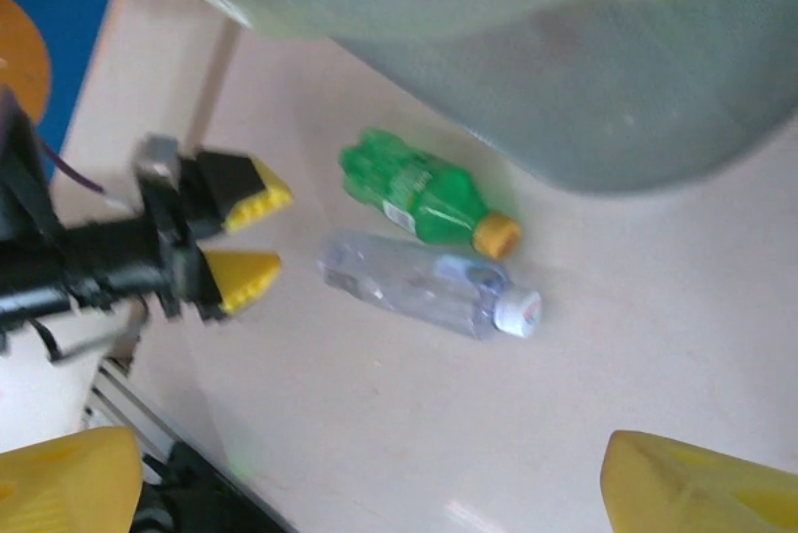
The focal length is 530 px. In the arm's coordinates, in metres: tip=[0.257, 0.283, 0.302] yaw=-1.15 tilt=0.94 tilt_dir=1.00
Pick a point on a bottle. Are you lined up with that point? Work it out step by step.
Bottle: pixel (461, 293)
Going straight down, the gripper lands at: (655, 426)
Offset right in the picture ≈ -0.102 m
Offset up in the picture ≈ 0.087 m
Picture right, in the arm's axes = (cos(yaw), sin(yaw)) = (cos(-1.15), sin(-1.15)) = (0.408, -0.913)
Picture up, in the arm's axes = (-sin(yaw), cos(yaw)) = (0.913, 0.408)
Move = offset right × picture right + offset up × picture up = -0.102 × (0.408, -0.913) + 0.087 × (0.913, 0.408) = (0.038, 0.129) m
Goal = tip + move = (0.257, 0.283) + (0.038, 0.129) = (0.295, 0.412) m
Length of the move = √(0.038² + 0.129²) = 0.134 m
Lined up (within 0.02 m)? 0.134 ≥ 0.02, so no
